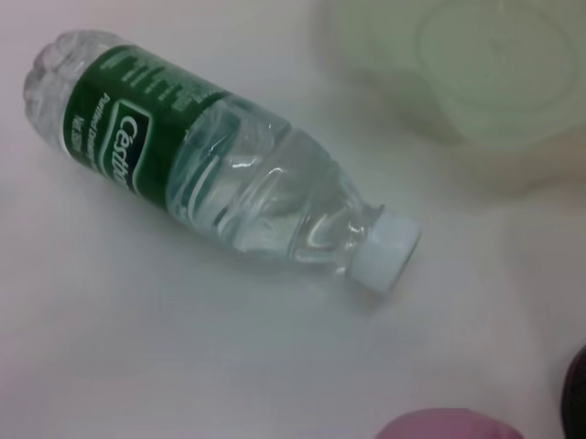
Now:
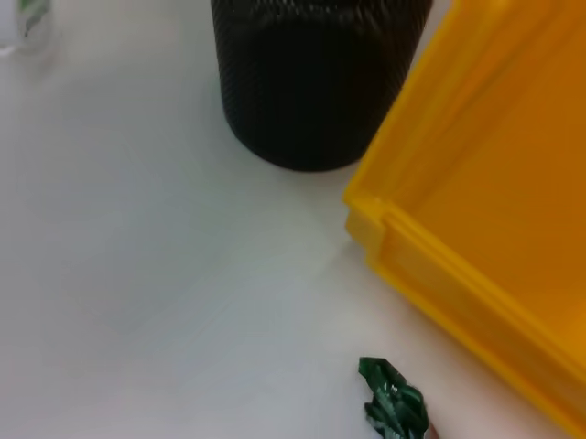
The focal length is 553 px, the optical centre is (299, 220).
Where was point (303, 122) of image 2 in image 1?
out of view
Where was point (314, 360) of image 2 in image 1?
out of view
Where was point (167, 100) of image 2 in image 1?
[500, 373]
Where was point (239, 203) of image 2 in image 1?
out of view
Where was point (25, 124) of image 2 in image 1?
[348, 354]
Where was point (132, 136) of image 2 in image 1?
[456, 408]
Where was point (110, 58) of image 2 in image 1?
[445, 302]
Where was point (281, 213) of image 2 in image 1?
out of view
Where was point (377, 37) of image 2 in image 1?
out of view
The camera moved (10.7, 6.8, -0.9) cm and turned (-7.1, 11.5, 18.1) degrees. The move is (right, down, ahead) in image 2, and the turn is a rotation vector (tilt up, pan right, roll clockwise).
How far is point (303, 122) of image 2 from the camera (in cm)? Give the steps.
In image 1: out of view, so can't triangulate
Estimated depth ≈ 21.1 cm
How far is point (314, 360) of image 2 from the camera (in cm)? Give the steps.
In image 1: out of view, so can't triangulate
Estimated depth ≈ 21.3 cm
